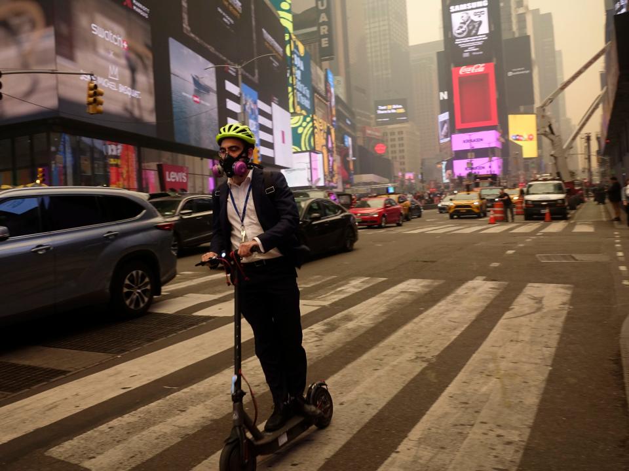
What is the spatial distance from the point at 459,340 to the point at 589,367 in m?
1.23

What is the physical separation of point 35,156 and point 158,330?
81.4 ft

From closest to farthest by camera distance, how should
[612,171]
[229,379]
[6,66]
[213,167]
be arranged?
1. [213,167]
2. [229,379]
3. [6,66]
4. [612,171]

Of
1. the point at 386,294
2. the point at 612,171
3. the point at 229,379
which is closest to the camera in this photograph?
the point at 229,379

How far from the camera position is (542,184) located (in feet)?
87.2

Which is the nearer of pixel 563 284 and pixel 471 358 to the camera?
pixel 471 358

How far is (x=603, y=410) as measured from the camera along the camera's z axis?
138 inches

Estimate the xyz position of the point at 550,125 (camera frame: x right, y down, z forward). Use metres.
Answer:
(17.63, -8.24, 38.84)

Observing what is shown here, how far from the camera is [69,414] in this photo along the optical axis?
12.3 feet

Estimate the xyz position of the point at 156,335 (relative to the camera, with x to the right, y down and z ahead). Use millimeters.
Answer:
(-1787, 1141, 5902)

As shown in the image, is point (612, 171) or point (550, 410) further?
point (612, 171)

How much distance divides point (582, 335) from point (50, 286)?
223 inches

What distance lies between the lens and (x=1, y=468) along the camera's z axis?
3.02m

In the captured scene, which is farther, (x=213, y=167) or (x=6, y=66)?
(x=6, y=66)

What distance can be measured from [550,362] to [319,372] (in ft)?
6.59

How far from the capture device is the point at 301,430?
3141 mm

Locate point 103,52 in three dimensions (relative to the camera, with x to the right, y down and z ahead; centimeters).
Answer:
(-1217, -1058, 3008)

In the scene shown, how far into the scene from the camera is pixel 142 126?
3338cm

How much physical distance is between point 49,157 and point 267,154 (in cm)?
3547

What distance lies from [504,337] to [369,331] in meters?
1.39

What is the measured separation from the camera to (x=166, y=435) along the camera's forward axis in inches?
131

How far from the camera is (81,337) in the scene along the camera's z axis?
6.00 metres

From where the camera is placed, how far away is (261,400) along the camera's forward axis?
3.91m
